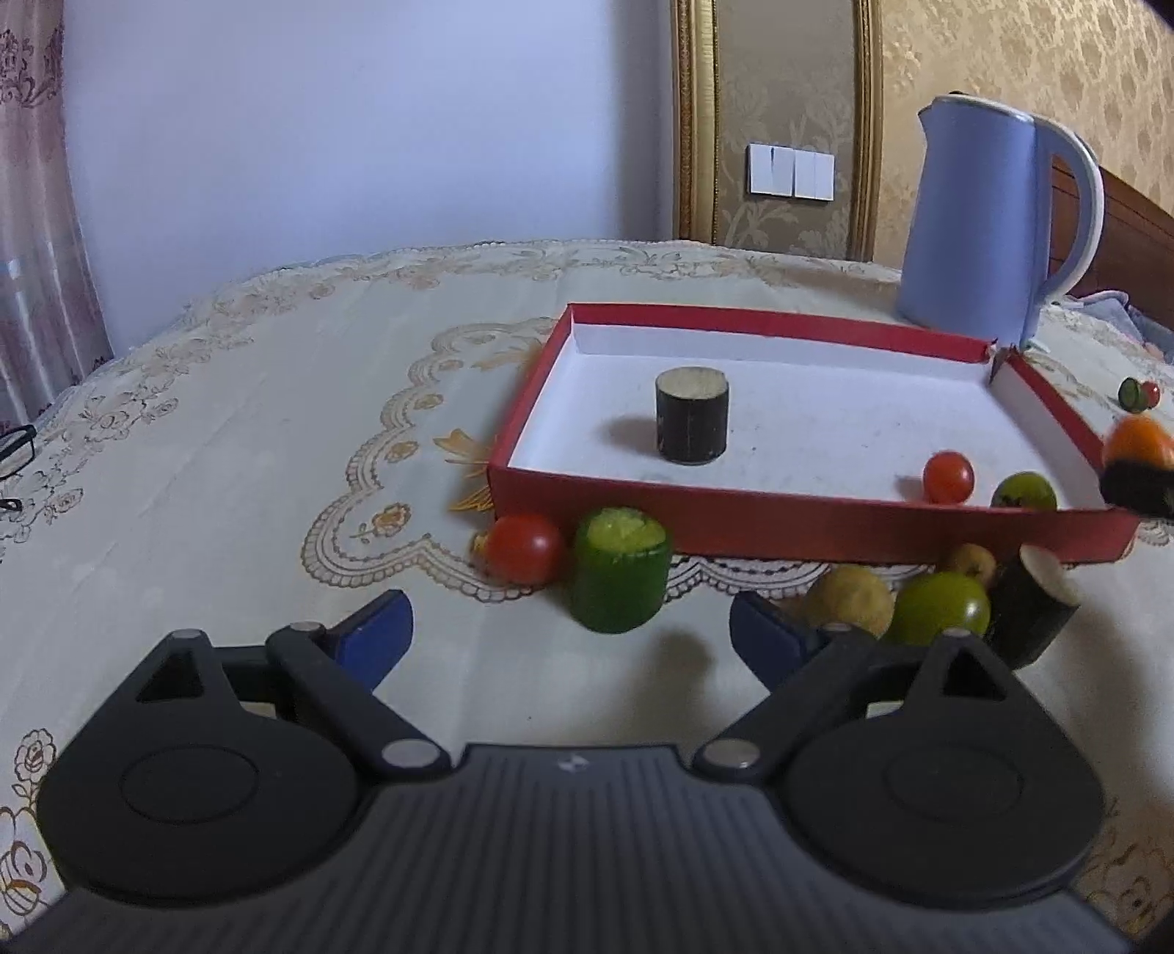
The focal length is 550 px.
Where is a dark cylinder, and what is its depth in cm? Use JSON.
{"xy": [690, 395], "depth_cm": 23.0}
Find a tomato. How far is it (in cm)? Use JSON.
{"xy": [947, 478], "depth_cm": 20.3}
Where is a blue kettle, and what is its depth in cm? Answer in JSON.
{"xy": [980, 236], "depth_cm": 34.2}
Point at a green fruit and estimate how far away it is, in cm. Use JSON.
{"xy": [935, 601], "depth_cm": 14.0}
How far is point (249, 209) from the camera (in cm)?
80.9
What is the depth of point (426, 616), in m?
0.18
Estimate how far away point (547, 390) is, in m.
0.28
